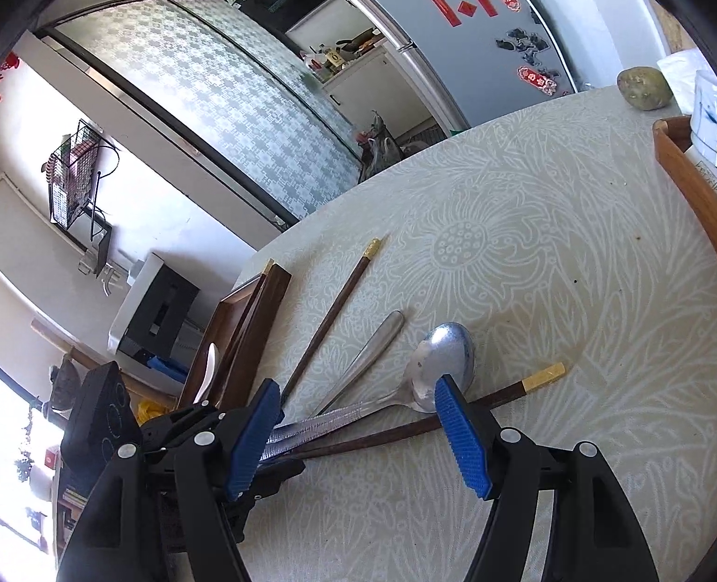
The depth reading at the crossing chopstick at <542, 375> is 0.110 metres.
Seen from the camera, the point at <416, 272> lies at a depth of 0.219 metres.
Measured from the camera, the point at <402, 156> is 1.676 metres away.
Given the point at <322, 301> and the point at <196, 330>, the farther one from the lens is the point at <196, 330>.
